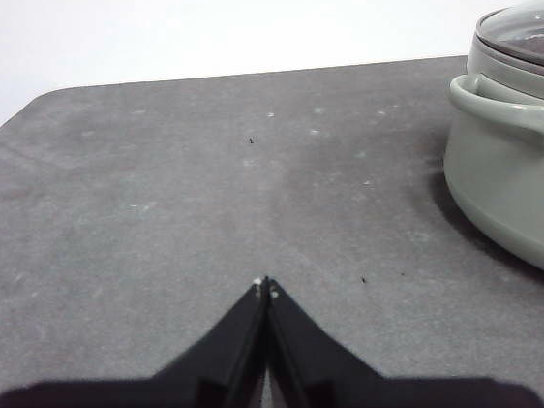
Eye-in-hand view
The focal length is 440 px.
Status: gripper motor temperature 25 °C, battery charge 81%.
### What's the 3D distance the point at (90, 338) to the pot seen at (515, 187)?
Just about 27.8 cm.

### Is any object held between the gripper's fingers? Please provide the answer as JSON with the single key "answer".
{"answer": "no"}

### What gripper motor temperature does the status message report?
25 °C

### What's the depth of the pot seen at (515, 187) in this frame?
Estimated at 26.9 cm.

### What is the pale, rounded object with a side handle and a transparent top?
It is a cooking pot with a glass lid.

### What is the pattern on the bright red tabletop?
The tabletop is grey, with faint speckles.

